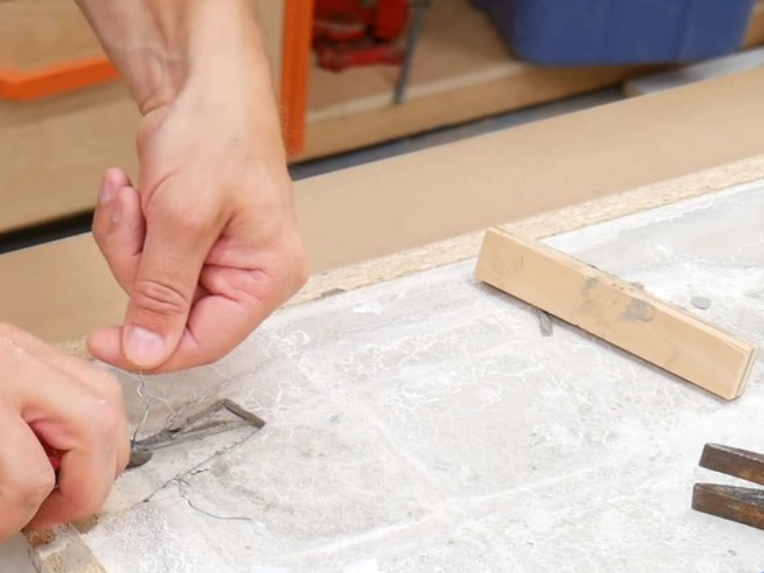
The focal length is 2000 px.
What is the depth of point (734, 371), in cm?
74.9
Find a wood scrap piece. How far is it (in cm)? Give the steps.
Location: (615, 312)
Endpoints: (481, 246), (746, 376)
Apparent span = √((746 − 481)² + (376 − 246)²) = 295 px
True span ≈ 11.5 cm
Depth = focal length × true span ÷ apparent span = 2000 × 11.5 ÷ 295 = 78.0 cm
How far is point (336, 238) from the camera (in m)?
0.926
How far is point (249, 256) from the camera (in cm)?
77.2
